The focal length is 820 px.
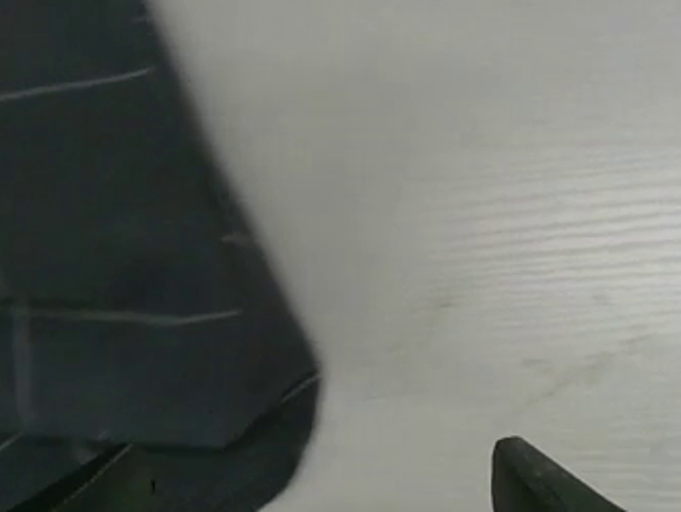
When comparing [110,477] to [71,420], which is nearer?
[110,477]

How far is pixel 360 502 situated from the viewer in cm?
27.0

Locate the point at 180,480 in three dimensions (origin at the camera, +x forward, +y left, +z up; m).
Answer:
(0.274, 0.055, -0.077)

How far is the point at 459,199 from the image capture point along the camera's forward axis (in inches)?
11.14

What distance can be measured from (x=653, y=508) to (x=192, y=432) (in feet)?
0.497

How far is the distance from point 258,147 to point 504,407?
0.127 m

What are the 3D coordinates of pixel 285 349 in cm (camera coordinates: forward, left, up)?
(28.2, 1.9, -3.3)

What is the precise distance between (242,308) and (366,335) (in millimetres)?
44

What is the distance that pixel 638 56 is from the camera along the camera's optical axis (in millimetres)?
281

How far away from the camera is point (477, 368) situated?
0.888ft

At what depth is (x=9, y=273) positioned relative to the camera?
0.269 meters

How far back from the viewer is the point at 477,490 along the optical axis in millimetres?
263

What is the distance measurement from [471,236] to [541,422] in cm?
6.6

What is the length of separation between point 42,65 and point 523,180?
0.561 feet

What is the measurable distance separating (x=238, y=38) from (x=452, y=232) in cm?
10.8

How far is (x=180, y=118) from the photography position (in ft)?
0.998

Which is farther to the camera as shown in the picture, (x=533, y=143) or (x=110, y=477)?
(x=533, y=143)

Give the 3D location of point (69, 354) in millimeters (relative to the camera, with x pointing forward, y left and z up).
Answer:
(269, 90, -32)

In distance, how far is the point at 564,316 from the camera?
268mm

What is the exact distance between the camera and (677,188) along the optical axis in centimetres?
27.0
